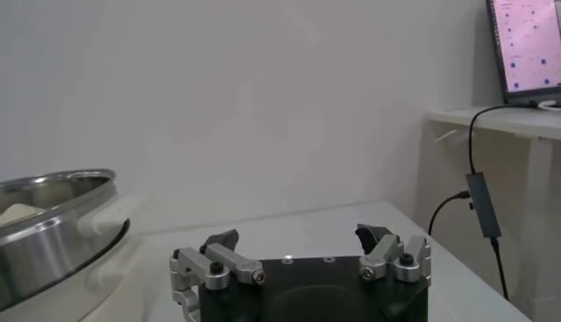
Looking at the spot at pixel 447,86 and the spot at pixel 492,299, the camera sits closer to the spot at pixel 492,299.
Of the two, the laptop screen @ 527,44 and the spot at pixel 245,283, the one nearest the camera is the spot at pixel 245,283.
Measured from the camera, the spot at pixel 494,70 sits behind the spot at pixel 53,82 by 11 cm.
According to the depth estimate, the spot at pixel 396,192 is 79 cm from the camera.
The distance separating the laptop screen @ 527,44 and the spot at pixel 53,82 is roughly 108 cm.
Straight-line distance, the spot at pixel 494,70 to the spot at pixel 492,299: 60 cm.
